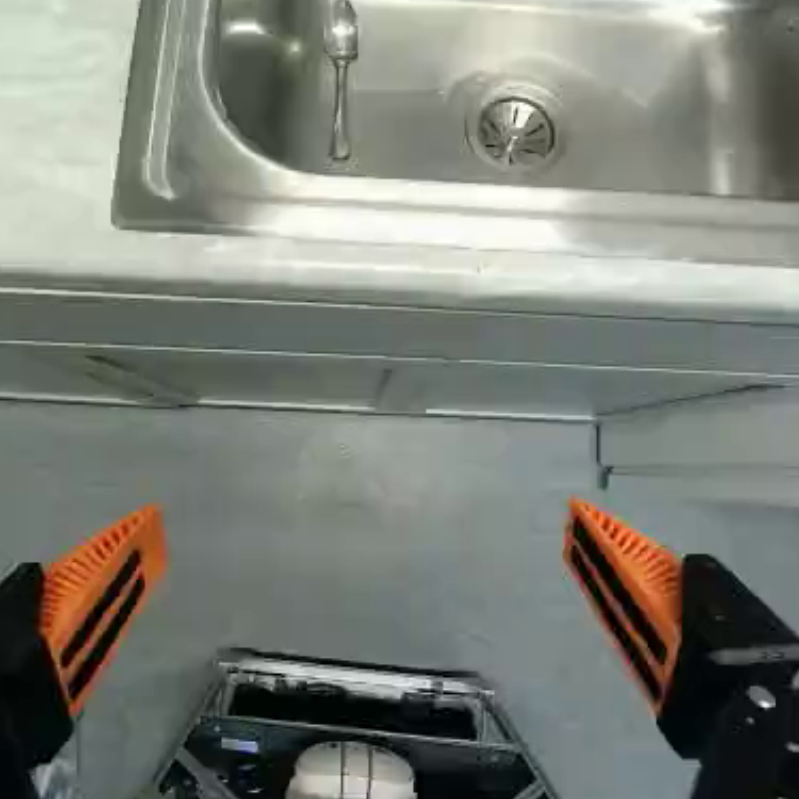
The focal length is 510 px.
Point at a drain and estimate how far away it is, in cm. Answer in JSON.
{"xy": [514, 135], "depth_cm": 55.6}
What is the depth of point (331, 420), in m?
1.16
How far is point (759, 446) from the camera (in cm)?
75.3
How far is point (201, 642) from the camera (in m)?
1.09
